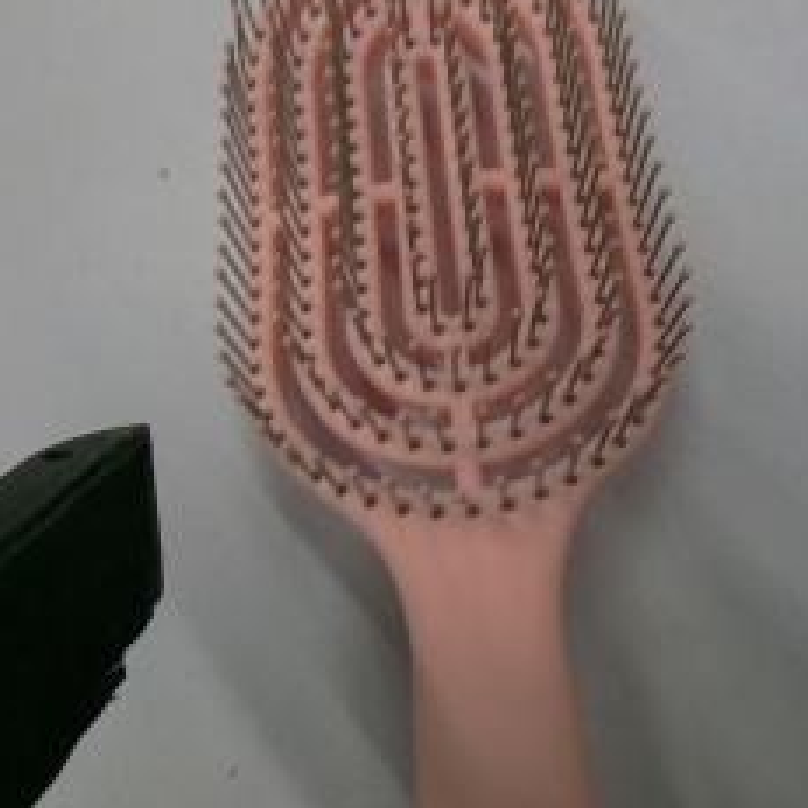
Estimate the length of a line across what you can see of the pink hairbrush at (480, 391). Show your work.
Actual size ~ 7.0 cm
Edge pixels: (236, 391), (662, 391)
Apparent size = 662 - 236 = 426 px
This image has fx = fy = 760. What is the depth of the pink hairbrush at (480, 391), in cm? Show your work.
Distance from the camera = focal length * actual size / apparent size = 760 * 7.0 / 426 = 12.5 cm
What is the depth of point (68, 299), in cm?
14.0
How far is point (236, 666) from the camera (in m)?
0.119
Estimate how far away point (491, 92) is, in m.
0.137
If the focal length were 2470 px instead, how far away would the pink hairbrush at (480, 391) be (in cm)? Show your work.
Distance from the camera = focal length * actual size / apparent size = 2470 * 7.0 / 426 = 40.6 cm
